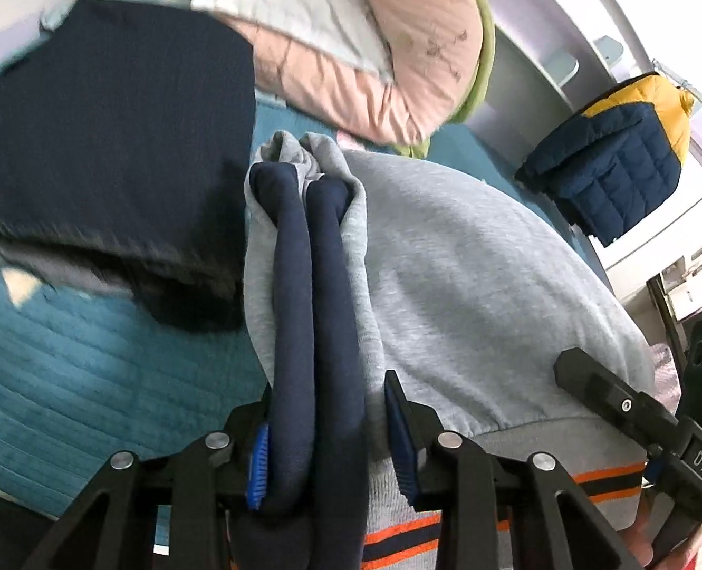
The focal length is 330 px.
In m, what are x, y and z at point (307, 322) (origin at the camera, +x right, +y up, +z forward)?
(-0.016, -0.014, 0.115)

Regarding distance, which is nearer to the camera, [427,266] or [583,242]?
[427,266]

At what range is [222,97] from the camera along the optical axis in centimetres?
22.8

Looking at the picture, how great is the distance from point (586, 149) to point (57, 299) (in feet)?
4.009

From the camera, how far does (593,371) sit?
0.109 m

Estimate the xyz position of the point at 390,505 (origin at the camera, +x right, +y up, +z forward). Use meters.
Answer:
(0.017, -0.086, 0.104)

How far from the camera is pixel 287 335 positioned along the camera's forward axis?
111mm

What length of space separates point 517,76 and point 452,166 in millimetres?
594

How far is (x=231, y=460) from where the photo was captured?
7.3cm

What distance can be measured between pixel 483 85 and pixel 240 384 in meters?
0.723

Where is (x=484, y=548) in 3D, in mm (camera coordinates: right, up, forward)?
(28, -51, 43)

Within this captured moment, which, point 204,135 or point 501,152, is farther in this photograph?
point 501,152

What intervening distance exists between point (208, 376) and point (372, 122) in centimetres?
44.2

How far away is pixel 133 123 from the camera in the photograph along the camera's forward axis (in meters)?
0.168

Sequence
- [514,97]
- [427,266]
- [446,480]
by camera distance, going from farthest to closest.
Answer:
[514,97]
[427,266]
[446,480]

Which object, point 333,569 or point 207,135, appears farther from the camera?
point 207,135

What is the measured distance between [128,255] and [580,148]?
3.725 ft

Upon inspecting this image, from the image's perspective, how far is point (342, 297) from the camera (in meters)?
0.129

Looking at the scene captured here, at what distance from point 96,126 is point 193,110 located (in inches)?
3.12

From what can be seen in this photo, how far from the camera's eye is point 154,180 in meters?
0.172

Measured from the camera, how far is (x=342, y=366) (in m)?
0.113

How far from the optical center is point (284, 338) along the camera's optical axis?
110 millimetres

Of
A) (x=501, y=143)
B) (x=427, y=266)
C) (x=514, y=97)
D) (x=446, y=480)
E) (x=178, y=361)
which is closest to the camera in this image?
(x=446, y=480)
